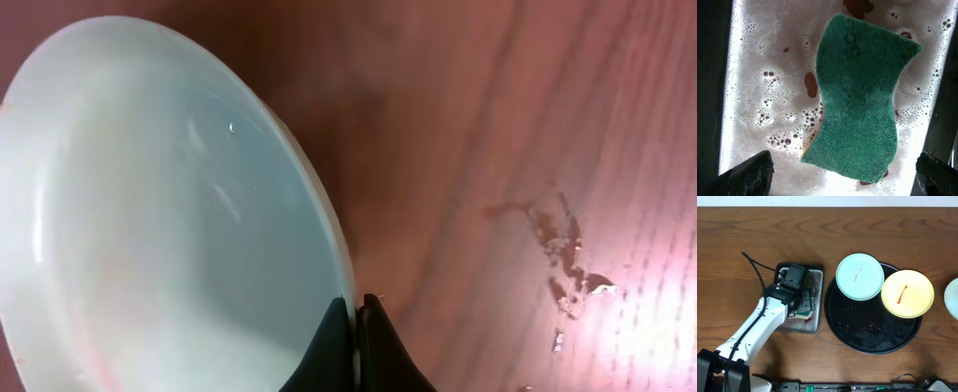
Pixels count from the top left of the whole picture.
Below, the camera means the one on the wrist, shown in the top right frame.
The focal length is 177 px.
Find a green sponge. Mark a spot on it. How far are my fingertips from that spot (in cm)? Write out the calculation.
Where the fingertips would meet: pixel (843, 160), depth ≈ 9.5 cm
Green sponge: pixel (860, 98), depth ≈ 12.9 cm
Ahead = object depth - fingertip depth = 12.9 - 9.5 = 3.4 cm
Right of the fingertips ≈ 1.2 cm
Down from the fingertips ≈ -3.4 cm
Straight-line distance = √(ahead² + right² + down²) = √(3.4² + 1.2² + (-3.4)²) = 5.0 cm
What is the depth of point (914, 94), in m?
0.148
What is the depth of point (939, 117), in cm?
14.5
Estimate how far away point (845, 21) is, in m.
0.120
